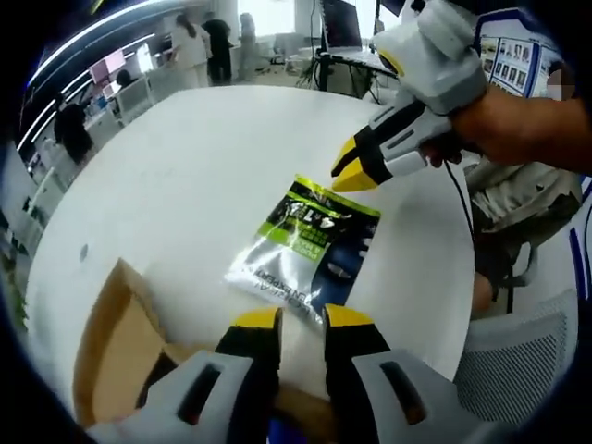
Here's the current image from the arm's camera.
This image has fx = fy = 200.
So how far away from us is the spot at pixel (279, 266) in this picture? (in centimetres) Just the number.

19.6

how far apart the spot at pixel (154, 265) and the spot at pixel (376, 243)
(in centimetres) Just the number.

27.9

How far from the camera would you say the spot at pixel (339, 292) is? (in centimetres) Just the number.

18.0

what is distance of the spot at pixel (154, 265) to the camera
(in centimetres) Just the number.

19.3

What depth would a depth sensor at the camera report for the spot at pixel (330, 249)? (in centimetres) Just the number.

20.6

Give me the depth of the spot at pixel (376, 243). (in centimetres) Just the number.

21.2

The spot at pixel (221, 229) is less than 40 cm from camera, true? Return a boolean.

True

